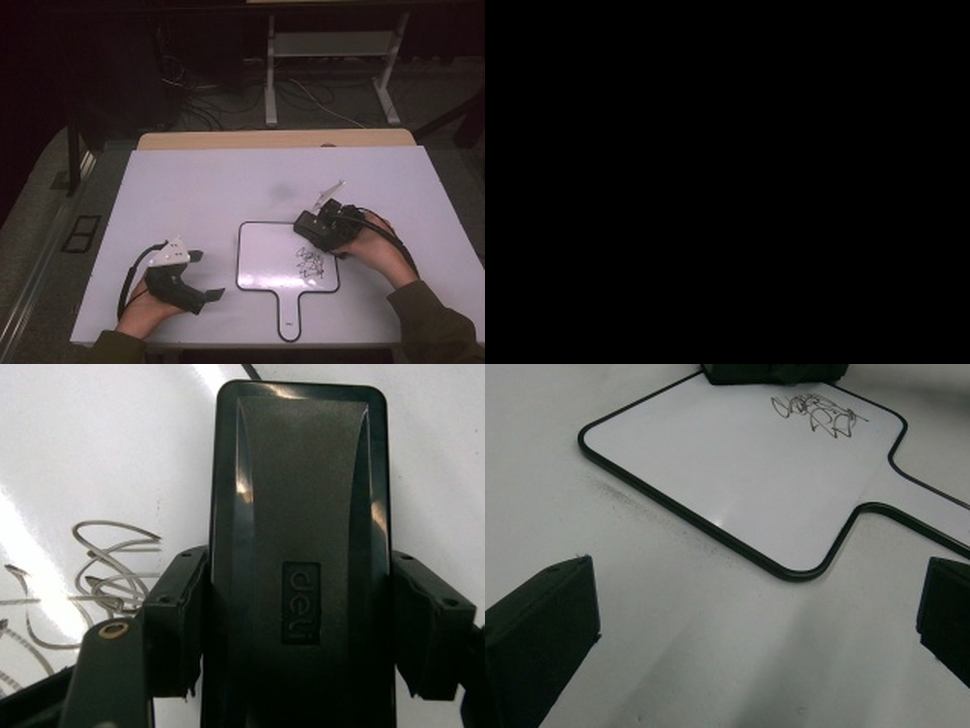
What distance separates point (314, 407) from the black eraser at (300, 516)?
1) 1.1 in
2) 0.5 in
1
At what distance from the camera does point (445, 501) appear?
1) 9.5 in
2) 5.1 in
2
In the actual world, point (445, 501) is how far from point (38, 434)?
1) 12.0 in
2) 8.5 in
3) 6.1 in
3
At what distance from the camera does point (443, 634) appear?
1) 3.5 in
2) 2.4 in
2
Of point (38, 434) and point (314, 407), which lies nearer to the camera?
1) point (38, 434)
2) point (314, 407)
2
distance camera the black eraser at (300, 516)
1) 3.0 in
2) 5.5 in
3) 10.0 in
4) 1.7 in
1
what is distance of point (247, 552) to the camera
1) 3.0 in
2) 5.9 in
1
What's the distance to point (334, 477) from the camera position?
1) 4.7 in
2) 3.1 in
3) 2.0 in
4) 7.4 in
2
